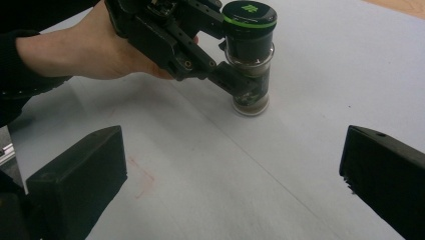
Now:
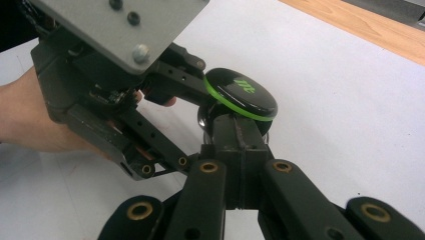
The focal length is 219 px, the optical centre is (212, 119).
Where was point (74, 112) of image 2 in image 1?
[138, 19]
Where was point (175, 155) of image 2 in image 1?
[206, 59]
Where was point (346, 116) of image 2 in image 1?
[337, 55]
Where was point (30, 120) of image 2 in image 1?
[94, 47]
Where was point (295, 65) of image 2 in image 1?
[292, 21]
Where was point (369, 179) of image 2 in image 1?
[357, 97]
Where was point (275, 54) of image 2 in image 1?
hidden
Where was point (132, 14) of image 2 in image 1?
out of view
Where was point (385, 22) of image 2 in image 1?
out of view
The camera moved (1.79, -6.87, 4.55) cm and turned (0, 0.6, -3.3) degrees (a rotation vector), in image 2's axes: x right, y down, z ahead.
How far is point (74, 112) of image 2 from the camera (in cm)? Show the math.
In image 1: (138, 19)
Lens distortion: small
Corrected for the turn = (138, 19) rotated by (0, -0.6, 3.3) degrees = (141, 14)
Disparity in y = 14 - 112 = -98 px
Pixels from centre = 14 - 119 = -105 px
Depth = (focal length * move down - pixels from centre * move ahead) / disparity = (219 * (-6.87) - (-105) * 4.55) / (-98) = (-1504.53 - (-477.75)) / (-98) = -1026.78 / (-98) = 10.5 cm
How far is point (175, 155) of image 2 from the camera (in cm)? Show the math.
In image 1: (206, 59)
Lens distortion: small
Corrected for the turn = (206, 59) rotated by (0, -0.6, 3.3) degrees = (207, 59)
Disparity in y = 59 - 155 = -96 px
Pixels from centre = 59 - 119 = -60 px
Depth = (focal length * move down - pixels from centre * move ahead) / disparity = (219 * (-6.87) - (-60) * 4.55) / (-96) = (-1504.53 - (-273)) / (-96) = -1231.53 / (-96) = 12.8 cm
